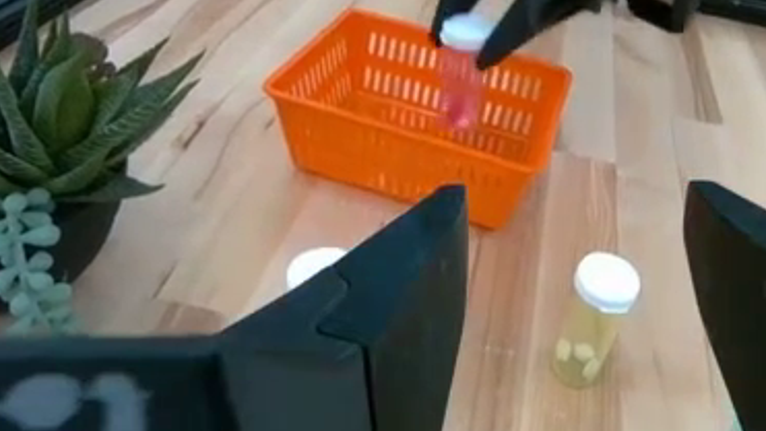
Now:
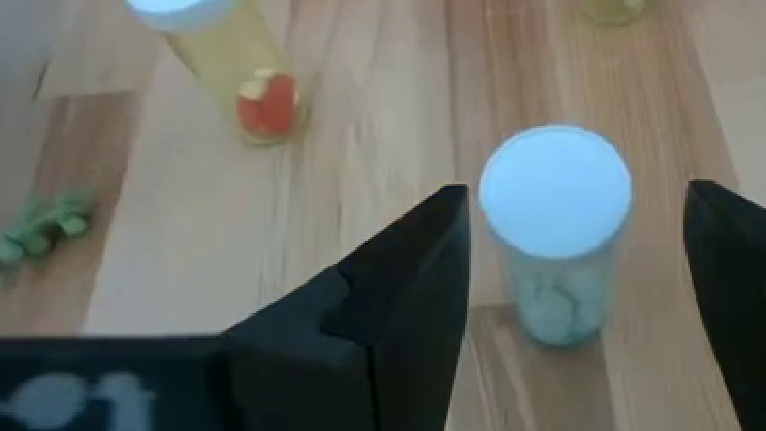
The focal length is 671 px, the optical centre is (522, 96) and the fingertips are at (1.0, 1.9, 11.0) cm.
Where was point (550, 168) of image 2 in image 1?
out of view
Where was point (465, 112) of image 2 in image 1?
[452, 415]
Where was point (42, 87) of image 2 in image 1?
[163, 287]
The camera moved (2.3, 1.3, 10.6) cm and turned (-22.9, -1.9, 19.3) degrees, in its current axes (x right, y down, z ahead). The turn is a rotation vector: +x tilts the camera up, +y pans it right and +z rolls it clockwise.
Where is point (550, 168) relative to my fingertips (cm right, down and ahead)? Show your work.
Match in image 1: out of view, so can't triangulate
Depth ≈ 11.7 cm
Right of the camera = (x - centre x) × depth / focal length = (550 - 522) × 11.7 / 671 = 0.5 cm
Down from the camera = (y - centre y) × depth / focal length = (168 - 96) × 11.7 / 671 = 1.3 cm
Offset = (right, down, depth) - fingertips = (0.5, 1.3, 11.7) - (1.0, 1.9, 11.0) = (-0.5, -0.6, 0.7) cm
Is that point where the fingertips would close? maybe
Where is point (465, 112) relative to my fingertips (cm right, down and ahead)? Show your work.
Match in image 1: (452, 415)
Lens distortion: small
Corrected for the turn = (452, 415) rotated by (22.9, 1.9, -19.3) degrees = (536, 131)
Shift in x = 536 - 465 = 71 px
Pixels from centre = 536 - 522 = 14 px
Depth = (focal length × move right - pixels from centre × move ahead) / shift = (671 × 2.3 - 14 × 10.6) / 71 = (1543.3 - 148.4) / 71 = 1394.9 / 71 = 19.6 cm
Right of the camera = (x - centre x) × depth / focal length = (465 - 522) × 19.6 / 671 = -1.7 cm
Down from the camera = (y - centre y) × depth / focal length = (112 - 96) × 19.6 / 671 = 0.5 cm
Offset = (right, down, depth) - fingertips = (-1.7, 0.5, 19.6) - (1.0, 1.9, 11.0) = (-2.7, -1.4, 8.6) cm
Is that point where the fingertips would close? no
